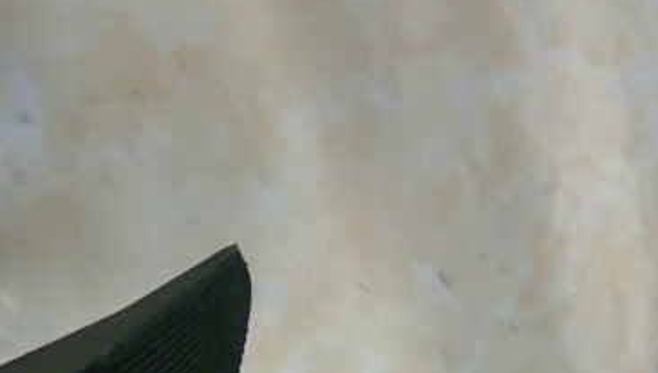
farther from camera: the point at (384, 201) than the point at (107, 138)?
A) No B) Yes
B
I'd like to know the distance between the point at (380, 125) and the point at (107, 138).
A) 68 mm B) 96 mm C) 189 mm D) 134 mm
B
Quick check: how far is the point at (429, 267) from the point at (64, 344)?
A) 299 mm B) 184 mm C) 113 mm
B
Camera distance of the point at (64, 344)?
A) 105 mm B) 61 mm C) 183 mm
A
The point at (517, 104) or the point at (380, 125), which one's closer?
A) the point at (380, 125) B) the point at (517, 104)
A
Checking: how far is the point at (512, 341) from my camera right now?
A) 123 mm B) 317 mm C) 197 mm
B
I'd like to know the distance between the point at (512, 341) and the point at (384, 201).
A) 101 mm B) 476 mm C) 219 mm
A
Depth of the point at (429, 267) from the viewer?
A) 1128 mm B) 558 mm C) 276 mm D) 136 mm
C
